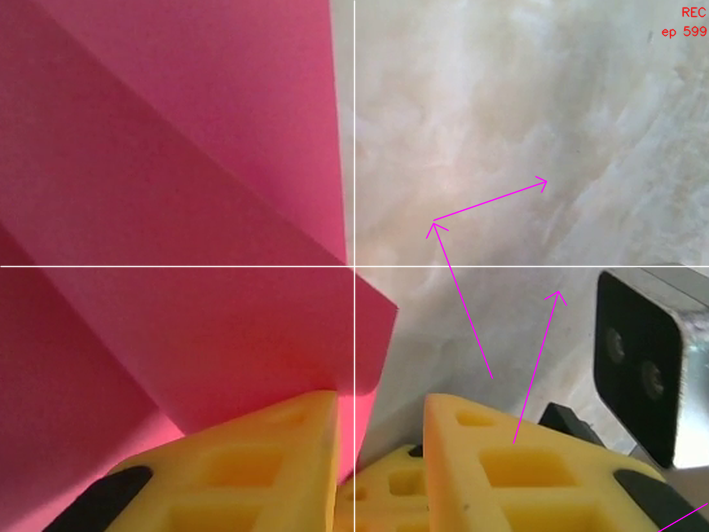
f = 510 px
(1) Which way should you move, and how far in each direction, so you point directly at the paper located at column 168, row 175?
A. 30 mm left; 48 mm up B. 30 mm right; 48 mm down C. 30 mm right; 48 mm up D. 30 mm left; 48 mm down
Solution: A
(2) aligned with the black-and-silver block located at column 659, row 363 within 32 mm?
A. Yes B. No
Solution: B
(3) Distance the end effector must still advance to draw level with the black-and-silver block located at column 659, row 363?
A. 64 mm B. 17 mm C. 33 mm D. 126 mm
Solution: B
